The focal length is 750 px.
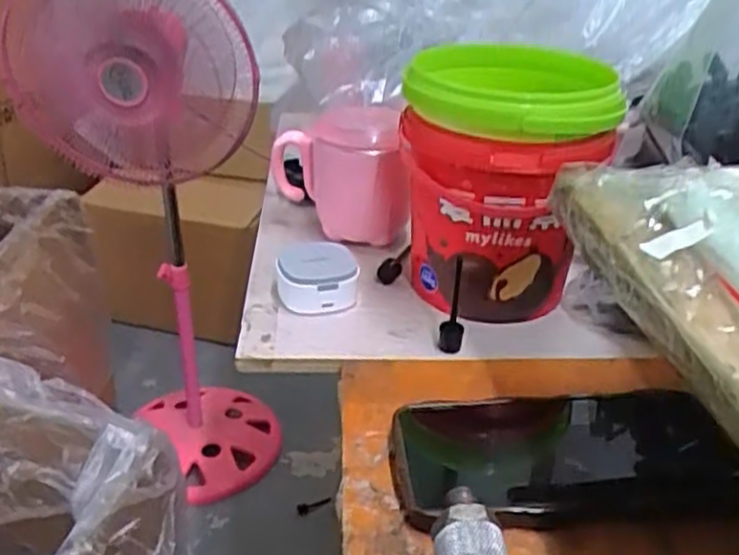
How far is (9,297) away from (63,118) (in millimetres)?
280

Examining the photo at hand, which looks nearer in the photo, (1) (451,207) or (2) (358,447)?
(2) (358,447)

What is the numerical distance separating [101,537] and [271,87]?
3.608 feet

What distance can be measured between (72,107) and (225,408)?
0.66 m

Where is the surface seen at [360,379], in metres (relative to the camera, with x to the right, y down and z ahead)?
(-0.005, 0.059, 0.439)

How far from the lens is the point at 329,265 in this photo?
1.626 feet

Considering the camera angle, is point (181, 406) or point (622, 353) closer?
point (622, 353)

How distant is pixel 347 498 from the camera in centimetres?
35.6

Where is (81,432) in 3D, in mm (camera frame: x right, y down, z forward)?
(-287, 155, 753)

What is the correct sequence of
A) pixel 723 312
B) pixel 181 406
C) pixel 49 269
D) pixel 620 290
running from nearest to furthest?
pixel 723 312 < pixel 620 290 < pixel 49 269 < pixel 181 406

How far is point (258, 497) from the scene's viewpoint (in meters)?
1.29

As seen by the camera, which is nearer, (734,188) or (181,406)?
(734,188)

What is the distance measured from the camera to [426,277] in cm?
50.2

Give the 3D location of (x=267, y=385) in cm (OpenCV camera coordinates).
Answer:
(-21.6, 22.8, 159.6)

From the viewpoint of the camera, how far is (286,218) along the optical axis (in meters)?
0.64

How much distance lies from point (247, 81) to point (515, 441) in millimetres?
712

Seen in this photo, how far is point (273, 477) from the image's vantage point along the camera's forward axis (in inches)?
52.17

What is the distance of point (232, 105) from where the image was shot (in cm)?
115.1

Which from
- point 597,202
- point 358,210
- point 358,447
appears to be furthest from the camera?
point 358,210

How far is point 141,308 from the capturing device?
5.561ft

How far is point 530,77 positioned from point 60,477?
598 mm

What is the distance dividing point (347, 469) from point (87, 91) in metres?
0.84

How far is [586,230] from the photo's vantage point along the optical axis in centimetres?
32.5
